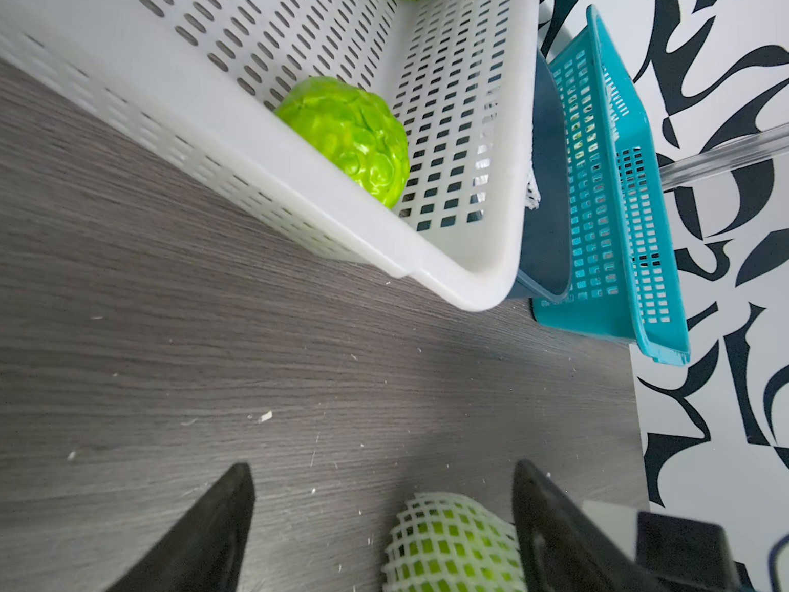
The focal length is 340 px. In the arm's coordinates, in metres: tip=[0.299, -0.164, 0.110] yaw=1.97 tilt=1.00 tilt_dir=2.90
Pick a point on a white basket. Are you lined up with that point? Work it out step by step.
White basket: at (160, 61)
Spot straight below the gripper: (240, 446)
Error right in the image ≈ -0.066 m
Error up in the image ≈ 0.079 m
Image right, in the arm's axes = (cos(yaw), sin(yaw)) = (cos(1.97), sin(1.97)) = (-0.389, 0.921)
Image up, in the arm's axes = (-sin(yaw), cos(yaw)) = (-0.921, -0.389)
Move = error right × image right + error up × image up = -0.066 × (-0.389, 0.921) + 0.079 × (-0.921, -0.389) = (-0.047, -0.092) m
Goal = tip + move = (0.299, -0.164) + (-0.047, -0.092) = (0.252, -0.256) m
Distance to move = √((-0.047)² + (-0.092)²) = 0.103 m
Lined up (within 0.02 m)? 0.103 ≥ 0.02, so no
